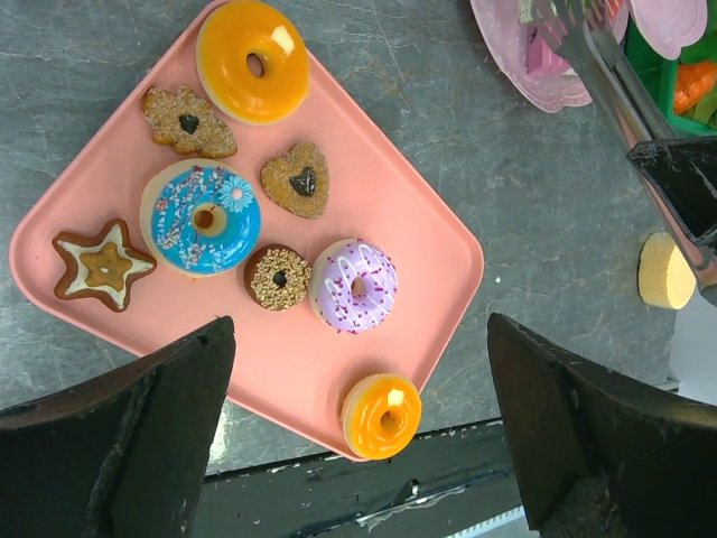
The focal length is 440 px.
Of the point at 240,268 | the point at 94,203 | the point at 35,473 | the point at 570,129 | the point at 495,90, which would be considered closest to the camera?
the point at 35,473

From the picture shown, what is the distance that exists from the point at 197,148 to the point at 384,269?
14.9 cm

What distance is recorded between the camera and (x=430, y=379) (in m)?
0.41

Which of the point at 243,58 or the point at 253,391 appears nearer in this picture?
the point at 243,58

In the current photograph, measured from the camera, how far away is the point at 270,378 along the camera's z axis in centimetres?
31.7

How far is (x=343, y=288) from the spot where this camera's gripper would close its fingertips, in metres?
0.16

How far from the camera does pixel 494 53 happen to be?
14.95 inches

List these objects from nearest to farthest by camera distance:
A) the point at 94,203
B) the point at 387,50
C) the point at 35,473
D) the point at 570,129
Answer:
1. the point at 35,473
2. the point at 94,203
3. the point at 387,50
4. the point at 570,129

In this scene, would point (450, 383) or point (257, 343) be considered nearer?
point (257, 343)

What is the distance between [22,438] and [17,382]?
0.755ft

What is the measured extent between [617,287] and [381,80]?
45.1cm

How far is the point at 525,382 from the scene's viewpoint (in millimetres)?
112

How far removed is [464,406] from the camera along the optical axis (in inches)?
17.51

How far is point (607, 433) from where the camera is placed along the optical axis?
0.242ft

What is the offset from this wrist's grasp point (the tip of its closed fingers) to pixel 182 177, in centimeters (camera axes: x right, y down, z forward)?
(-9.9, -7.0, 9.1)

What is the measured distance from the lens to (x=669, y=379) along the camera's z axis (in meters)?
0.74

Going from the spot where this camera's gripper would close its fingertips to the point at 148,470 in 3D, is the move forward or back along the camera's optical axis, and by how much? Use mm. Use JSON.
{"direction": "back", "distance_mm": 58}

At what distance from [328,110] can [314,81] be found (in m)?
0.02

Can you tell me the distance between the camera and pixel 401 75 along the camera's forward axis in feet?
1.16

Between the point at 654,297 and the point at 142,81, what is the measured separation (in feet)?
2.20

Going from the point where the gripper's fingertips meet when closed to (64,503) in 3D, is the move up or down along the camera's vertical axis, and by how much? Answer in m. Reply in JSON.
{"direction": "down", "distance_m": 0.017}

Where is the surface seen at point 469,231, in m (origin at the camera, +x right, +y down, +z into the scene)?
(0.100, -0.037, 0.419)

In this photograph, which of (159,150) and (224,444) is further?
(224,444)

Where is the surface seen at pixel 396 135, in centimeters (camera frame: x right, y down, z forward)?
(2.5, -11.0, 35.7)

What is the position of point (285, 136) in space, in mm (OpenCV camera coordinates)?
(-55, -92, 301)

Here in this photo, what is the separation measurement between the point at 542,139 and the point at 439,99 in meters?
0.15

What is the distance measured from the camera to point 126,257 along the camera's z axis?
0.802 feet
